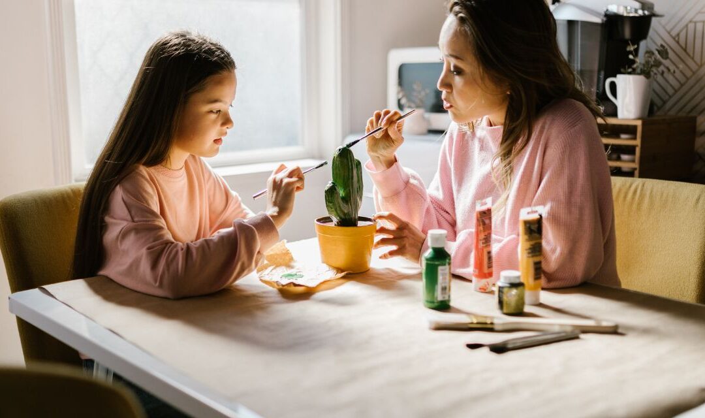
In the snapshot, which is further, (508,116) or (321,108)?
(321,108)

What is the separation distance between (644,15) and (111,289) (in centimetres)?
189

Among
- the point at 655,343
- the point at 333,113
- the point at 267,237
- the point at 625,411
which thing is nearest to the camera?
the point at 625,411

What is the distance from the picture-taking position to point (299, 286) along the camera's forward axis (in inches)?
48.0

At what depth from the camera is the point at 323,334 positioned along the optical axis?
100 centimetres

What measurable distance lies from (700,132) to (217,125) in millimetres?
1794

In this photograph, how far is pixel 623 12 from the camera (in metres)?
2.28

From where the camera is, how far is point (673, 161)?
7.59 feet

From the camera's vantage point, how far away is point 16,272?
4.61ft

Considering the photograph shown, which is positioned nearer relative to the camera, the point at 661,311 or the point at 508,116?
the point at 661,311

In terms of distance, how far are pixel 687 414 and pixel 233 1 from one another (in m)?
2.33

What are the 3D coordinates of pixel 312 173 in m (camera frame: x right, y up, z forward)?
(-0.16, 0.15, 2.87)

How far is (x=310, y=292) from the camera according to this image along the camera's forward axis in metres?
1.21

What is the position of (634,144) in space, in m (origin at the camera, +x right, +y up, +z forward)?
(0.89, 0.20, 2.20)

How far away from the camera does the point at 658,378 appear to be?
33.4 inches

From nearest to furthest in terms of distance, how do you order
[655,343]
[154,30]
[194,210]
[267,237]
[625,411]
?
[625,411] → [655,343] → [267,237] → [194,210] → [154,30]

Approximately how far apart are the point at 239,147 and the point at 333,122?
0.42 meters

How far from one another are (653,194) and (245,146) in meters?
1.71

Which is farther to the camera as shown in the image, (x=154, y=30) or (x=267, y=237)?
(x=154, y=30)

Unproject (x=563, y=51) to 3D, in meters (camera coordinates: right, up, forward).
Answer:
(0.70, 0.53, 2.34)

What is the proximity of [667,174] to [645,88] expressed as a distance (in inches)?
11.8

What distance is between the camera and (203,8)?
103 inches

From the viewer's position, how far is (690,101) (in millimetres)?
2428
